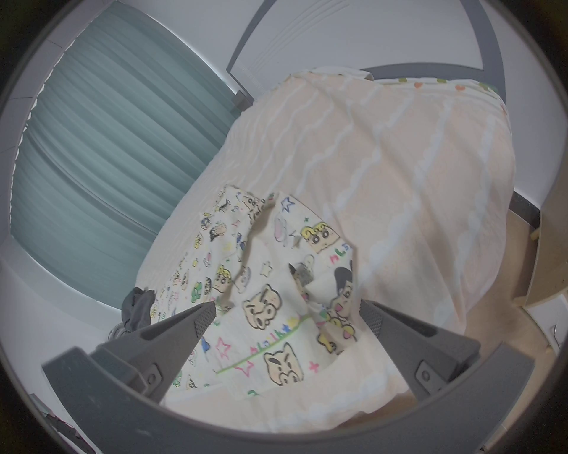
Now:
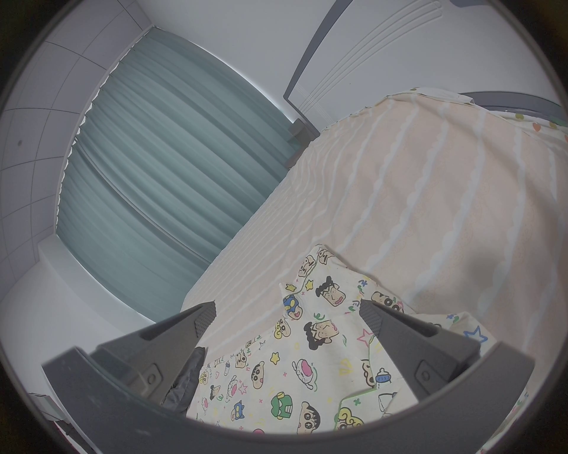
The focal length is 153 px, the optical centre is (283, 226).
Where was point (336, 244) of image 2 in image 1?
[237, 181]
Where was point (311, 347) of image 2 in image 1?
[210, 240]
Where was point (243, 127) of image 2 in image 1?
[187, 98]
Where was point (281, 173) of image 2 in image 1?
[221, 141]
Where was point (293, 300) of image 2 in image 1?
[206, 220]
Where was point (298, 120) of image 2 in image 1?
[239, 91]
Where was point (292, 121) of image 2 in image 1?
[234, 93]
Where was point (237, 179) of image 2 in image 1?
[180, 149]
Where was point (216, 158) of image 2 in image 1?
[159, 129]
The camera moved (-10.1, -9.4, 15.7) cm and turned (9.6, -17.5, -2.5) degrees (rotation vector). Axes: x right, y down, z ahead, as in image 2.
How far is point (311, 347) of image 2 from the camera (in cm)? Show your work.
Same point in image 1: (210, 240)
Lens distortion: too large to triangulate
Depth: about 18.8 cm
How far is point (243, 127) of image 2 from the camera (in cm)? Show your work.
Same point in image 1: (187, 98)
Lens distortion: too large to triangulate
Depth: about 125.5 cm
